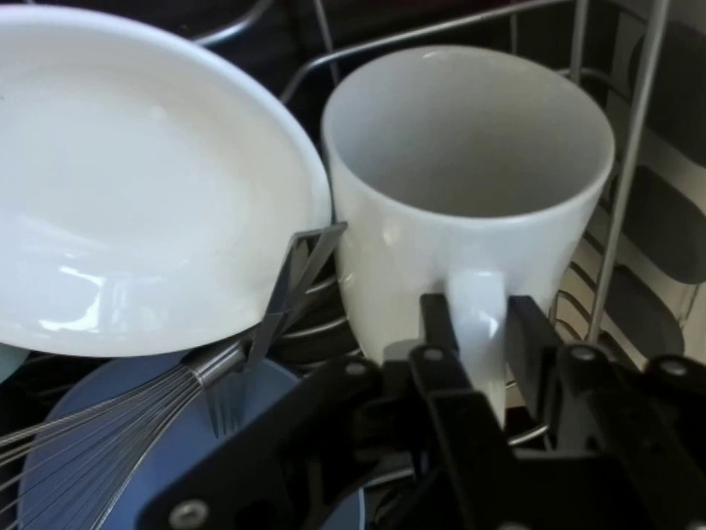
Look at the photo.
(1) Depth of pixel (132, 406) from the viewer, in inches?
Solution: 9.9
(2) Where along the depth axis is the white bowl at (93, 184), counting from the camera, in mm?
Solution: 182
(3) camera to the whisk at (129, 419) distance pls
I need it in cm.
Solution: 25.1
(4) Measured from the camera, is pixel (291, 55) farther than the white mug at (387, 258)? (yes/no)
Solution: Yes.
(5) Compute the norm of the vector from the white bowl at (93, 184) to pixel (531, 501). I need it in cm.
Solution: 16.5
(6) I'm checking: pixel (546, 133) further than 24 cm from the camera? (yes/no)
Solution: No.
